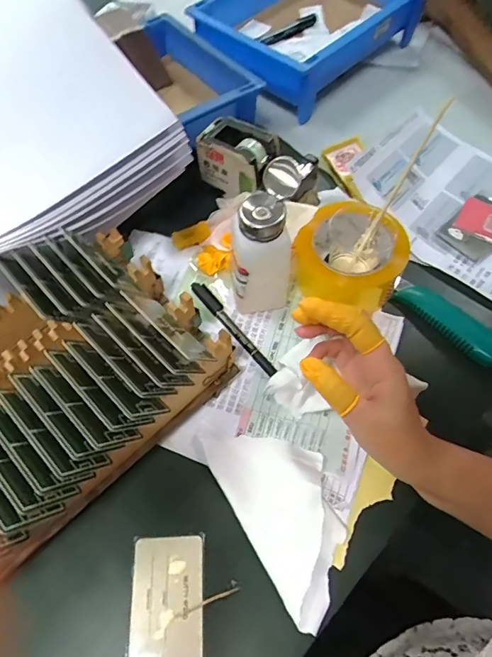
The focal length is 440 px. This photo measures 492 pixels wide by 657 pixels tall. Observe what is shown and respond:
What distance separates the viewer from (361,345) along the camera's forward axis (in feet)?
1.06

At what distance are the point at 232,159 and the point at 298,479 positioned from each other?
13.08 inches

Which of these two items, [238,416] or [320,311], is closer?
[320,311]

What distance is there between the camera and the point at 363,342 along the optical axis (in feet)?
1.05

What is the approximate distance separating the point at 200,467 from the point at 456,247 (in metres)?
0.37

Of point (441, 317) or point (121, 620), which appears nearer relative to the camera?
point (121, 620)

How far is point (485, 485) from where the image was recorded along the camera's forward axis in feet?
1.11

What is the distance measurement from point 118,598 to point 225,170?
0.42 metres

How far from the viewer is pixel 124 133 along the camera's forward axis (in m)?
0.41

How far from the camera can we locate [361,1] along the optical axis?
646 millimetres

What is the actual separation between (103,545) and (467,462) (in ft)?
0.97

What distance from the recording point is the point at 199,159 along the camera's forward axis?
1.662ft

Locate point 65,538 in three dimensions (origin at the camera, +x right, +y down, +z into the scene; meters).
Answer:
(-0.144, 0.167, 0.351)

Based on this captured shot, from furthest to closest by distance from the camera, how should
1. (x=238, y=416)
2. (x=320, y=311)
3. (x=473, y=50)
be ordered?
1. (x=473, y=50)
2. (x=238, y=416)
3. (x=320, y=311)

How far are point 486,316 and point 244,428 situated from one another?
286mm

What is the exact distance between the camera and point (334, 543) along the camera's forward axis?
14.01 inches

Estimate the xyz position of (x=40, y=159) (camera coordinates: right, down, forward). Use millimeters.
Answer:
(-196, -160, 420)

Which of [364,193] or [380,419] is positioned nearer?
[380,419]

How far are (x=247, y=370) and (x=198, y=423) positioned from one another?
0.229 feet

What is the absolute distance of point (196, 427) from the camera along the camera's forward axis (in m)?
0.40

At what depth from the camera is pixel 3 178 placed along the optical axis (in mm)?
412

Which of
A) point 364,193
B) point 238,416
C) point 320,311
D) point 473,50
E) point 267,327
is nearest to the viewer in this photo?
point 320,311

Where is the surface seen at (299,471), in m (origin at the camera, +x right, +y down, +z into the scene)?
(0.045, 0.121, 0.373)
